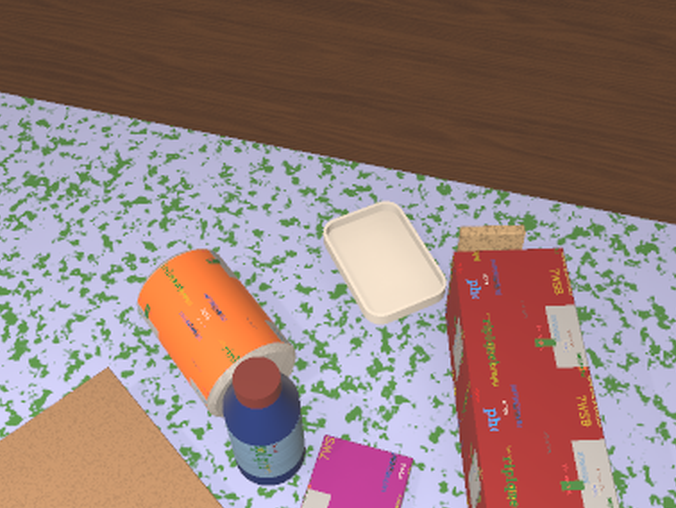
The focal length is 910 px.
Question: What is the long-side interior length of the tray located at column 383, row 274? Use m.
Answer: 0.100 metres

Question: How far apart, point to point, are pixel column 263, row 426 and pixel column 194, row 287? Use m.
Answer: 0.129 metres

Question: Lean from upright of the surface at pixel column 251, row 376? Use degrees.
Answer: 90 degrees

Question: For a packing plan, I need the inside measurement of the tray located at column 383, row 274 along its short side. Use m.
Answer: 0.067 metres

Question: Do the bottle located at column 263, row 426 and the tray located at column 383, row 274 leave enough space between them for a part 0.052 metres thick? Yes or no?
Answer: yes

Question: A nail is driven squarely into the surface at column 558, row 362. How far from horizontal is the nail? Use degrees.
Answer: 90 degrees

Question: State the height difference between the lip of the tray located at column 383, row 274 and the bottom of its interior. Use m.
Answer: 0.009 metres

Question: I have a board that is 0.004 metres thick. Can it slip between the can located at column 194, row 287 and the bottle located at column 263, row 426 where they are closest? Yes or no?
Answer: yes

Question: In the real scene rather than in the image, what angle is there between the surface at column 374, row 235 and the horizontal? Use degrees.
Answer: 0 degrees

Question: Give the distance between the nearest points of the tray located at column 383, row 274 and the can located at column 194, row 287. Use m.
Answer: 0.076 metres

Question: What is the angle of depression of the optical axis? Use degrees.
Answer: 54 degrees

